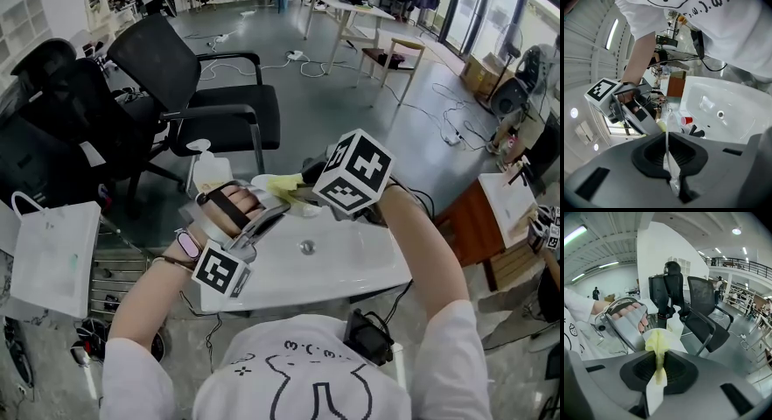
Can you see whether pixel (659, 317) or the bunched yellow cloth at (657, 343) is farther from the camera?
Looks like pixel (659, 317).
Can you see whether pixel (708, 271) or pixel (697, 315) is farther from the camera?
Looks like pixel (708, 271).
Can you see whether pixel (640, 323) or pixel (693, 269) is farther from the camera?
Looks like pixel (693, 269).
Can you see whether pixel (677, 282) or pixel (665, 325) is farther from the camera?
Looks like pixel (665, 325).
